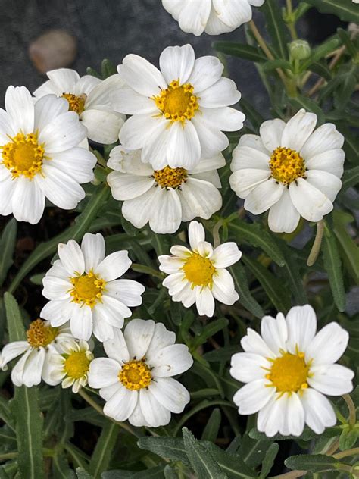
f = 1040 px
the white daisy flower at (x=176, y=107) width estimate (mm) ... 29
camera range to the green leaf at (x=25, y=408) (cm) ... 27
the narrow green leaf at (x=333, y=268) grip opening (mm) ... 4
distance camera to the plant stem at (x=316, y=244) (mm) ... 260
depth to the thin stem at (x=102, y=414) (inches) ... 11
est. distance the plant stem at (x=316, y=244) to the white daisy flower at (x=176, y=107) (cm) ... 5
